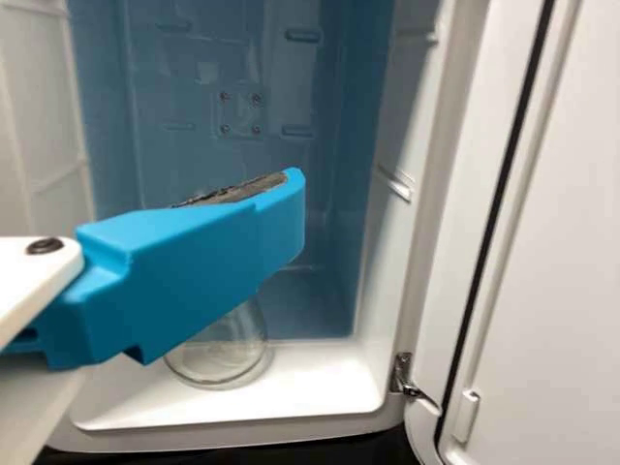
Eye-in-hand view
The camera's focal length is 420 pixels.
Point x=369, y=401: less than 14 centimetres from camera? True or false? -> false
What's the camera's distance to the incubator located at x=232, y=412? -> The z-distance from the camera to the incubator located at x=232, y=412 is 29.5 centimetres.
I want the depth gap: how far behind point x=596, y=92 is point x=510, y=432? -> Point x=510, y=432 sits deeper in the scene than point x=596, y=92, by 5.8 centimetres.
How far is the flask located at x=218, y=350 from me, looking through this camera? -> The flask located at x=218, y=350 has a depth from the camera of 34.9 centimetres.
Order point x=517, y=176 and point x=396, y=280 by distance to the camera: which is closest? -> In the depth comparison of point x=517, y=176 and point x=396, y=280, the closer one is point x=517, y=176.
